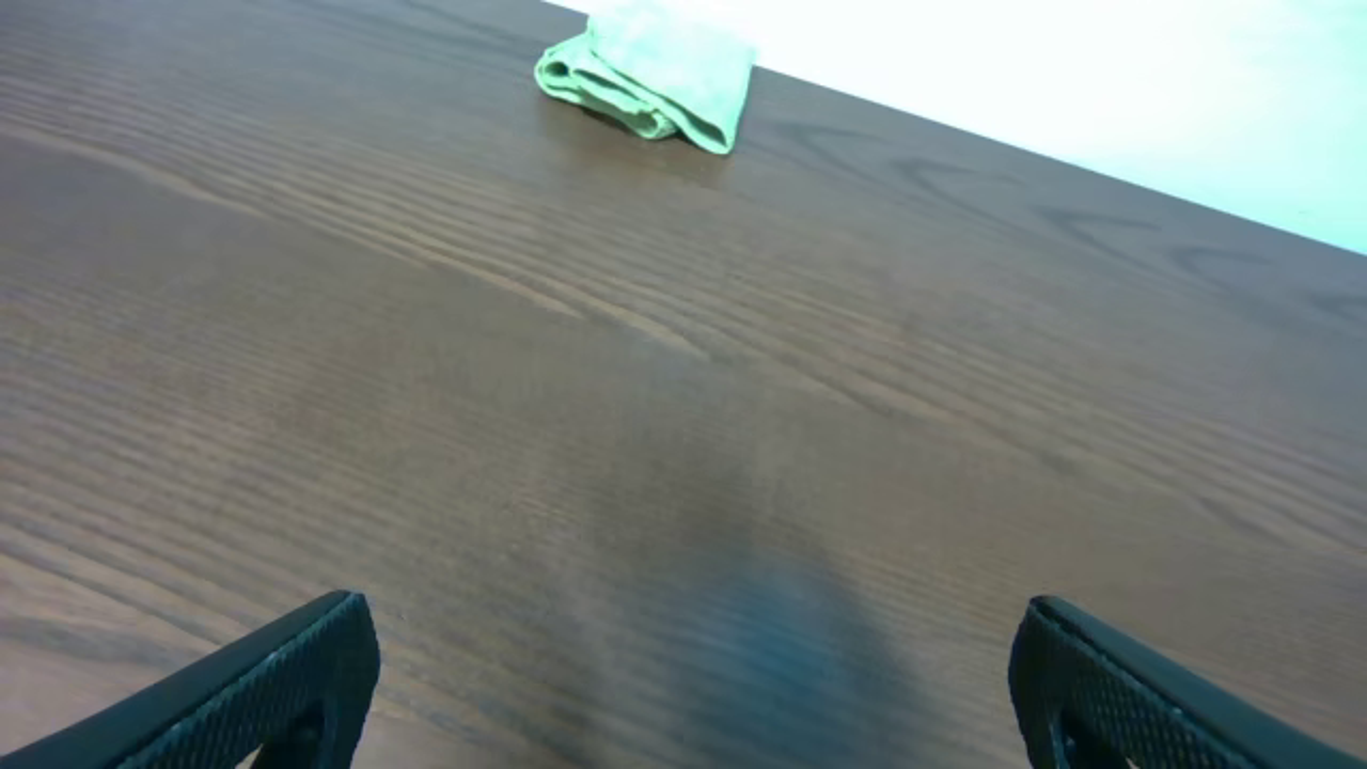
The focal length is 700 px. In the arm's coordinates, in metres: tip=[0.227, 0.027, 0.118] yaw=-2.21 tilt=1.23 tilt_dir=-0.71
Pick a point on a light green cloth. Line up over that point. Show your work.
Light green cloth: pixel (652, 67)
Where the gripper would land: below the picture
Gap right in the picture ≈ -0.006 m
Gap up in the picture ≈ 0.407 m
Picture right, in the arm's axes = (cos(yaw), sin(yaw)) = (cos(-2.21), sin(-2.21)) = (-0.597, -0.803)
Picture up, in the arm's axes = (-sin(yaw), cos(yaw)) = (0.803, -0.597)
Move = gap right × picture right + gap up × picture up = -0.006 × (-0.597, -0.803) + 0.407 × (0.803, -0.597) = (0.330, -0.238) m
Goal = tip + move = (0.227, 0.027) + (0.330, -0.238) = (0.557, -0.211) m
Length of the move = √(0.330² + (-0.238)²) = 0.407 m
Lined up to begin with (within 0.02 m)? 0.407 ≥ 0.02, so no
